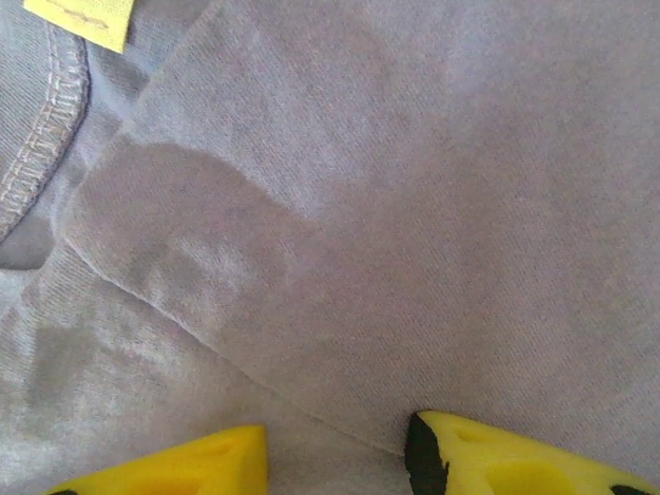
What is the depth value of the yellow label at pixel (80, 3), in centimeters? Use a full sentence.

The camera sees the yellow label at pixel (80, 3) at a depth of 8.6 cm.

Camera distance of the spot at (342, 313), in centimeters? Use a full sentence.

Along the camera's viewing axis, the spot at (342, 313) is 8.9 cm out.

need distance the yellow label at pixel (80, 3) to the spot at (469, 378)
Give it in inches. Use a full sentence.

The Euclidean distance from the yellow label at pixel (80, 3) to the spot at (469, 378) measures 3.8 in.

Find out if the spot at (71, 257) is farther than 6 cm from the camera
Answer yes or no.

Yes.

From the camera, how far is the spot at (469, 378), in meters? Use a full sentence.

The spot at (469, 378) appears at a camera distance of 0.087 m.

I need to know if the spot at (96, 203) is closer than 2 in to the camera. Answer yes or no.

No.

